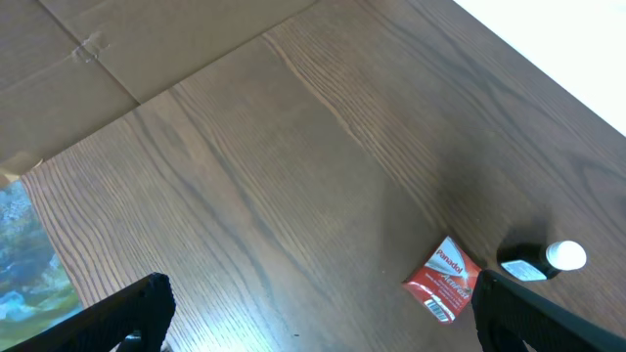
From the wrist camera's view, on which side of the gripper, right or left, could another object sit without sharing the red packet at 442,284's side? left
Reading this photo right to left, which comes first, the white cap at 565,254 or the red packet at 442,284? the white cap
